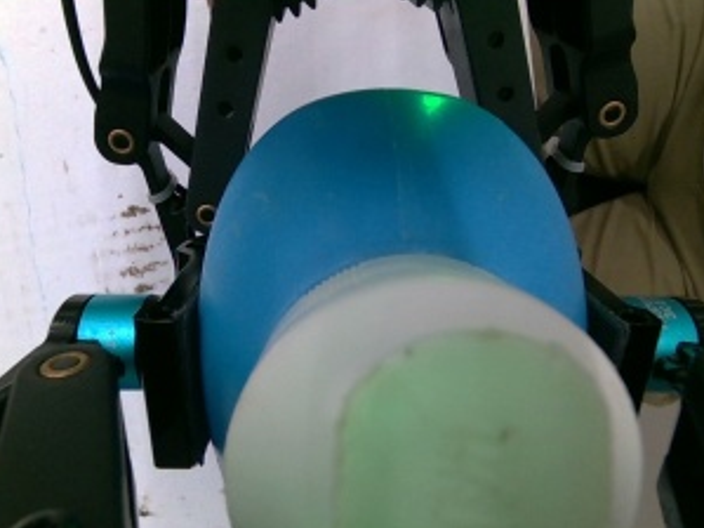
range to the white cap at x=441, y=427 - 55 millimeters
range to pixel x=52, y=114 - 283 millimeters
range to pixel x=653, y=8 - 412 millimeters
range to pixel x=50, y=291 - 289 millimeters
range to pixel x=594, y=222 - 470 millimeters
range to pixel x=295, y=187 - 80 millimeters
